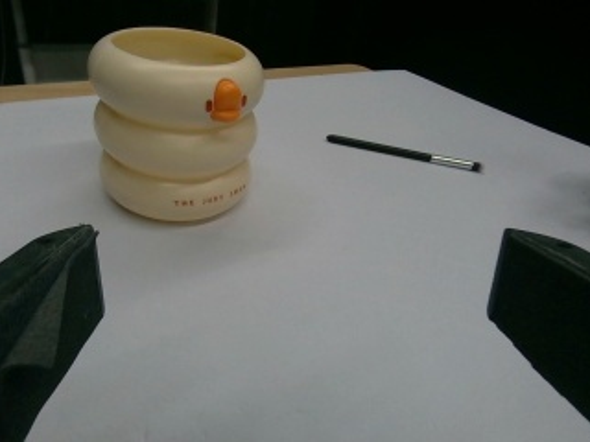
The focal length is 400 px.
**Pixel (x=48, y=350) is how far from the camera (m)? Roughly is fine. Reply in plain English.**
0.07 m or so.

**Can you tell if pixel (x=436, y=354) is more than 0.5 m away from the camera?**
no

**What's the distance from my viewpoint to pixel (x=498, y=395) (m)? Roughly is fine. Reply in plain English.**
It's 0.20 m away.

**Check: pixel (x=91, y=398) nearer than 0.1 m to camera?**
no

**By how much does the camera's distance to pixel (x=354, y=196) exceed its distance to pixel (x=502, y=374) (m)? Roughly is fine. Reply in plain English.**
0.12 m more distance.

